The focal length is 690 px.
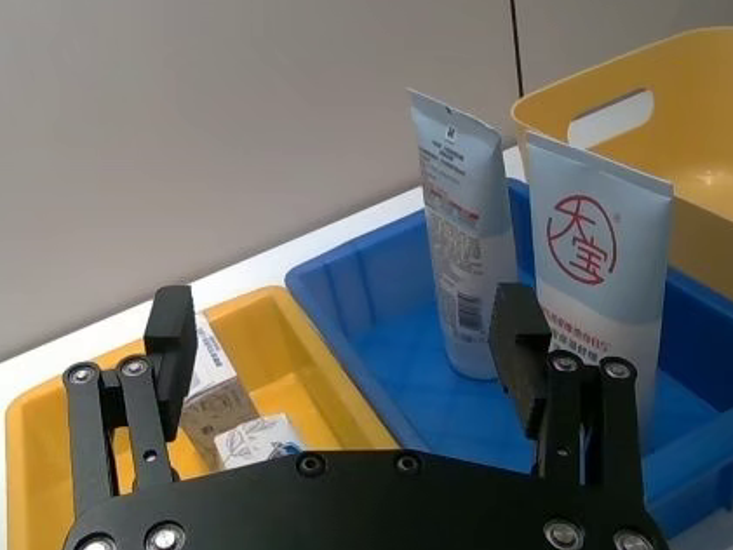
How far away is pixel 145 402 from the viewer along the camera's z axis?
0.482 feet

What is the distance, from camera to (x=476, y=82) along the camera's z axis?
0.605 meters

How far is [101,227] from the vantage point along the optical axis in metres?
0.528

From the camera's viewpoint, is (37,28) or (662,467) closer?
(662,467)

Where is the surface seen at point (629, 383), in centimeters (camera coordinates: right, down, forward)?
(5.7, 2.3, 15.5)

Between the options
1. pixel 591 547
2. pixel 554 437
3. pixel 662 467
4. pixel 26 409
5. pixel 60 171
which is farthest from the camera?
pixel 60 171

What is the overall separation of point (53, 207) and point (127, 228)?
0.203ft

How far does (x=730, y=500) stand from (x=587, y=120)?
434 mm

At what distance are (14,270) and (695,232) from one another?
46.1 cm

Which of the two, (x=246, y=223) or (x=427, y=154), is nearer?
(x=427, y=154)

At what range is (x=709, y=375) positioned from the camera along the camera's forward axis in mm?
378

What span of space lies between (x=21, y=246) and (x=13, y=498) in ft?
0.750

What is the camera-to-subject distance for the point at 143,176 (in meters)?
0.524

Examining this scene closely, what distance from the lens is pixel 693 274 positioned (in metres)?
0.366

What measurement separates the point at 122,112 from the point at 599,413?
435 millimetres

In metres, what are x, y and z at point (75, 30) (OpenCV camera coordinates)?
(-0.197, -0.166, 0.441)

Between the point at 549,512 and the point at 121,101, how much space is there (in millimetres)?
453

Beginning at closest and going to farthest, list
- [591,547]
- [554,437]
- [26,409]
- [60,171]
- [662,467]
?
[591,547]
[554,437]
[662,467]
[26,409]
[60,171]

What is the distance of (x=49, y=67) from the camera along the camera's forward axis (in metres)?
0.445

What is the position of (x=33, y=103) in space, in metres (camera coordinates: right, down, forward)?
(-0.231, -0.119, 0.453)

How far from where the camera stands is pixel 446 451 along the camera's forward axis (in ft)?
1.307

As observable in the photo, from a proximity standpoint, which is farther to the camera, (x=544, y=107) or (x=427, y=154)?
(x=544, y=107)

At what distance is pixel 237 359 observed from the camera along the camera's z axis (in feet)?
1.443
